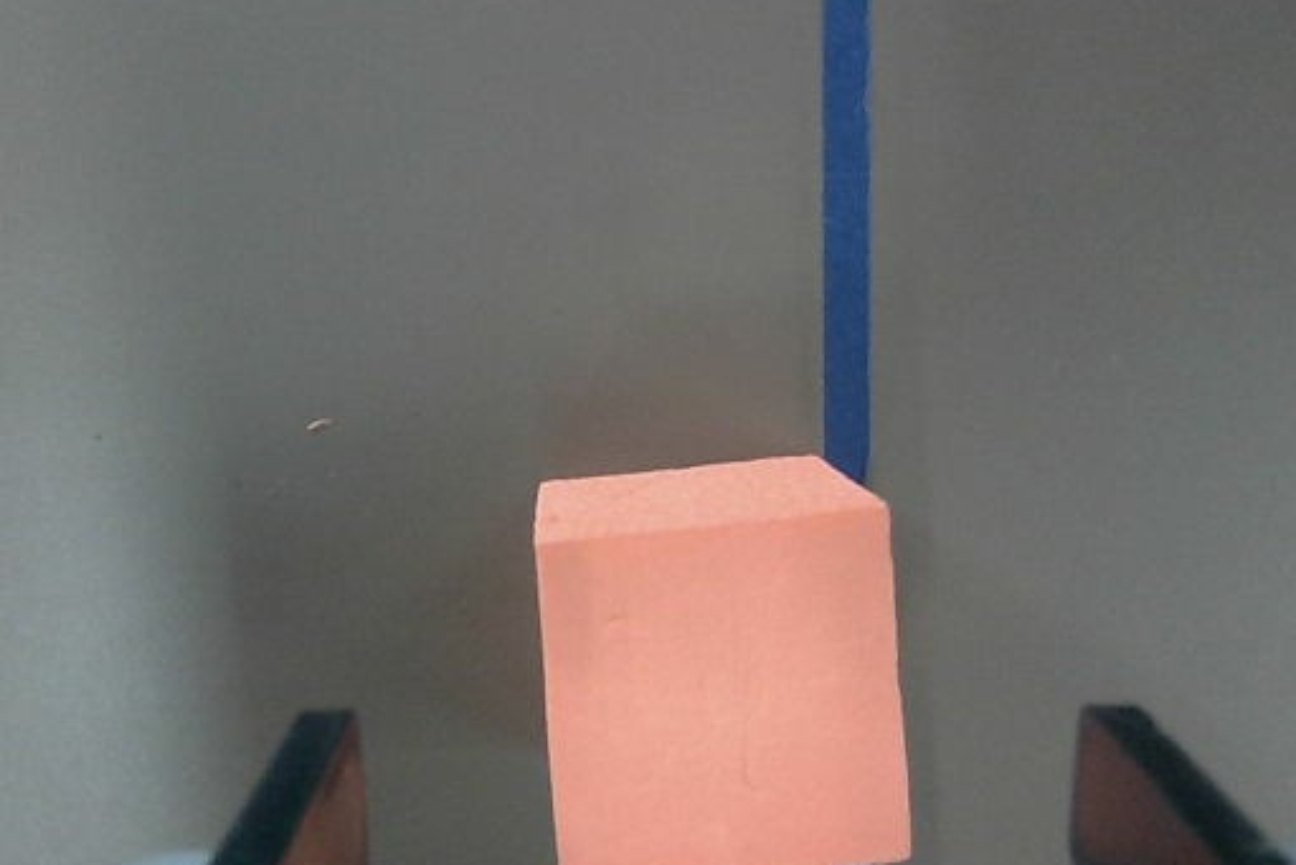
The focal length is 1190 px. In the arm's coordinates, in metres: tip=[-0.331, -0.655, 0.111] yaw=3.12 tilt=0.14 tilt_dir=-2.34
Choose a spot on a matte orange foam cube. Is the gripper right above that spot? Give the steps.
Matte orange foam cube: at (719, 597)
Going straight down, the gripper lands at: (683, 663)
Gap right in the image ≈ 0.006 m
Gap up in the image ≈ 0.011 m
Image right, in the arm's axes = (cos(yaw), sin(yaw)) = (cos(3.12), sin(3.12)) = (-1.000, 0.022)
Image up, in the arm's axes = (-sin(yaw), cos(yaw)) = (-0.022, -1.000)
Move = gap right × image right + gap up × image up = 0.006 × (-1.000, 0.022) + 0.011 × (-0.022, -1.000) = (-0.006, -0.011) m
New position = tip + move = (-0.331, -0.655) + (-0.006, -0.011) = (-0.337, -0.666) m
Length of the move = √((-0.006)² + (-0.011)²) = 0.013 m
Lined up (within 0.02 m)? 0.013 < 0.02, so yes
